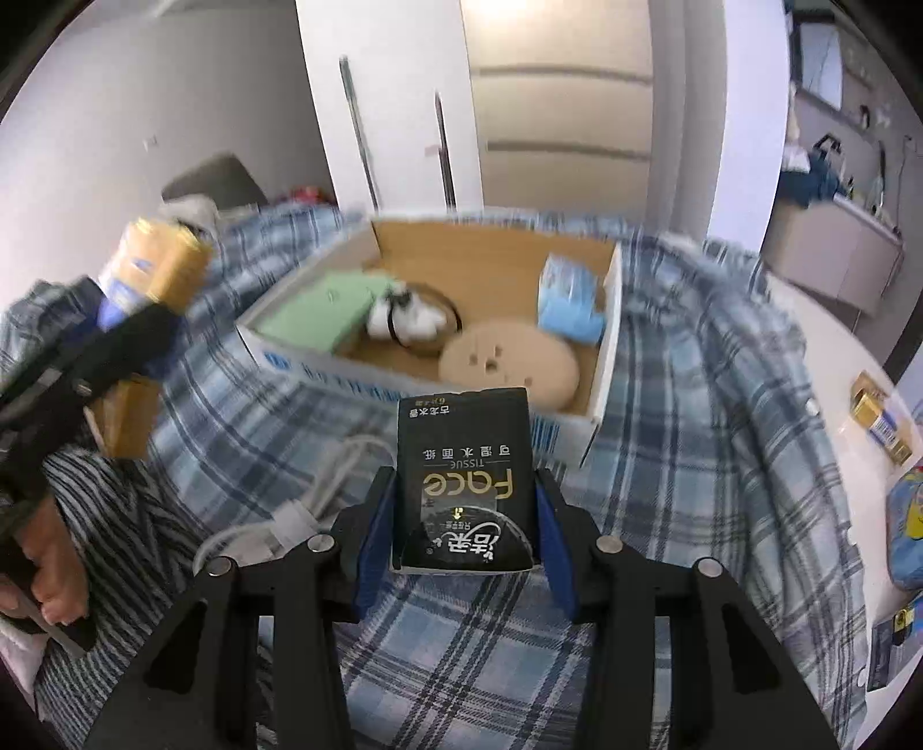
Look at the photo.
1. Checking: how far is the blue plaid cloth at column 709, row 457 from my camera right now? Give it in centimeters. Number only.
16.2
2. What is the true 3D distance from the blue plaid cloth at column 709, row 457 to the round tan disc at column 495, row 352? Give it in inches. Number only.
5.7
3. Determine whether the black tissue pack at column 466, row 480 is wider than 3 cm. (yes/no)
yes
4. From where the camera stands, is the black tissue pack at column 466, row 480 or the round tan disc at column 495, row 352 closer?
black tissue pack
